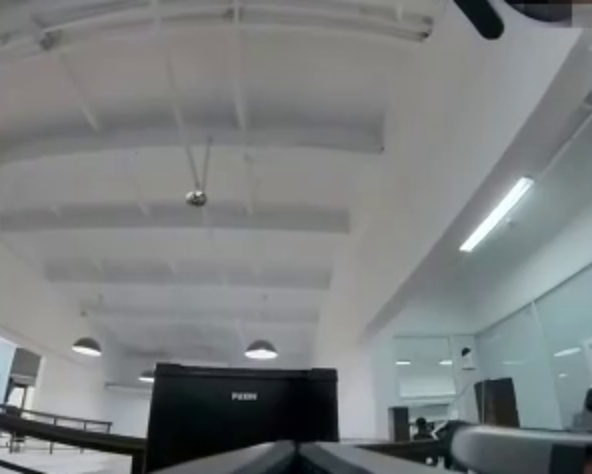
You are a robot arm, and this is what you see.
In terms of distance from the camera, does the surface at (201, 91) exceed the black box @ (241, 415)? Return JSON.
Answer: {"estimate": true}
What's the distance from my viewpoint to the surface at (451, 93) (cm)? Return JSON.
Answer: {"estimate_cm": 175.9}
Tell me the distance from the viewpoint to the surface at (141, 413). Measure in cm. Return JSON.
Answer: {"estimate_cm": 623.0}
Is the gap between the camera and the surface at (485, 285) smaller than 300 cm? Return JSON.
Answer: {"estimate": false}
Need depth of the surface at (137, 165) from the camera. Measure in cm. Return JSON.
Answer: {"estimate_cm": 329.5}
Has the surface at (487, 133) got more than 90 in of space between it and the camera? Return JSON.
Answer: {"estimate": false}
